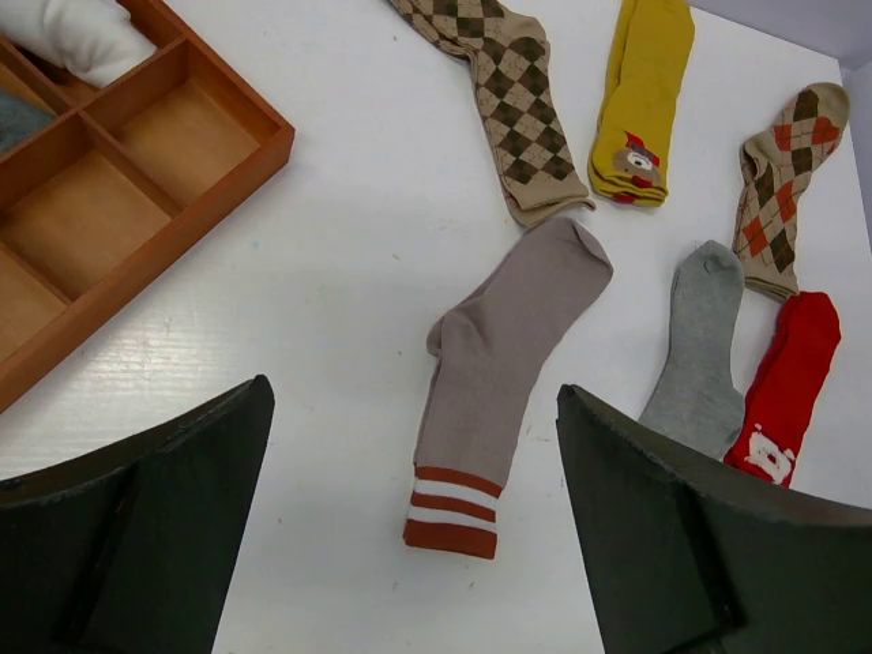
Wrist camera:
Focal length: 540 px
1. gripper to the taupe sock at pixel [492, 344]: go left or go right?
Right.
2. how far do the fingers have to go forward to get to the red-striped cuff
Roughly is fine.
65 millimeters.
3. How far in front of the tool tip does the taupe sock at pixel [492, 344] sit along the gripper's axis, ignoring sideways offset? Roughly is fine.
178 millimeters.
4. what's the side-to-side gap from the fingers to the red-striped cuff
Roughly is fine.
Right 19 millimeters.
